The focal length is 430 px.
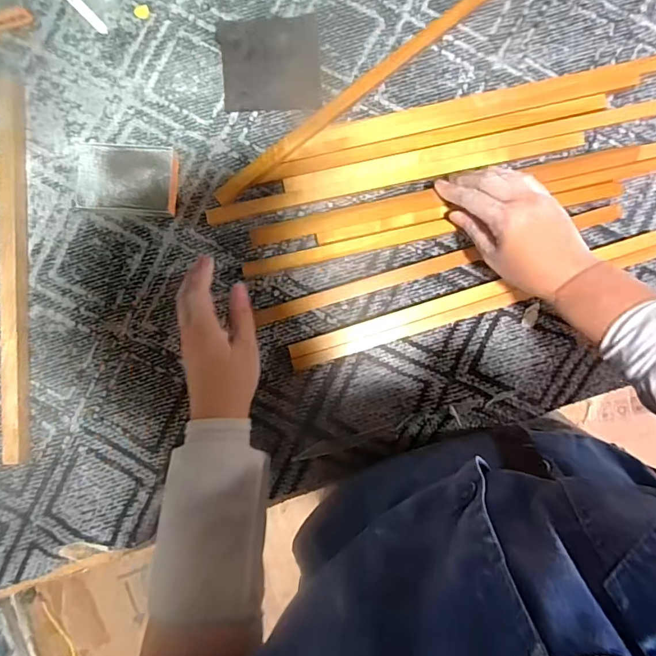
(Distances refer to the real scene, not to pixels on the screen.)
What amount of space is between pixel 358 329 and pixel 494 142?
25.3 cm

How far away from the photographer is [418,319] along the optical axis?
0.478 m

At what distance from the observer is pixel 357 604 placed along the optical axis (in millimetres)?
234

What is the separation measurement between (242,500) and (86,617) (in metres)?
1.398

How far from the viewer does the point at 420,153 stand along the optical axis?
46.1cm

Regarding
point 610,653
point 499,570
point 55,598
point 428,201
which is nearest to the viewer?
point 610,653

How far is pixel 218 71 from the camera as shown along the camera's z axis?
17.75 inches

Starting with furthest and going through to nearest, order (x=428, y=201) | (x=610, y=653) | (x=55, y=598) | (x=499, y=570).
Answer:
(x=55, y=598) → (x=428, y=201) → (x=499, y=570) → (x=610, y=653)

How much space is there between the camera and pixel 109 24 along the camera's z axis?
43.8 cm

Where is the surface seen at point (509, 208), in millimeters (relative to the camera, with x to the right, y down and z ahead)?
(158, -107, 379)

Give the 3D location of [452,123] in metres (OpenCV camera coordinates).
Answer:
(0.135, -0.224, 0.460)

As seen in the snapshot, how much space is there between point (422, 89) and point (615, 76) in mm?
206

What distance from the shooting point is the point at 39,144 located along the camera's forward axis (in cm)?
44.3

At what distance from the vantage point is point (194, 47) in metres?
0.449

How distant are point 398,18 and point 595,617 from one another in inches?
20.96

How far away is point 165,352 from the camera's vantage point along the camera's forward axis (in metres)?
0.462

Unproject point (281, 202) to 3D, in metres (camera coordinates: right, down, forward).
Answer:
(-0.051, -0.136, 0.449)

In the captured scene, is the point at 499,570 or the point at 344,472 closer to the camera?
the point at 499,570

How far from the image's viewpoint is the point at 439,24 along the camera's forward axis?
0.458 metres

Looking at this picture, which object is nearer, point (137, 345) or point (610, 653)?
point (610, 653)

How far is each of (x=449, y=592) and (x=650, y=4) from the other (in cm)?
63.0

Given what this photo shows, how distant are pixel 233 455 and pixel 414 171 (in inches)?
13.70
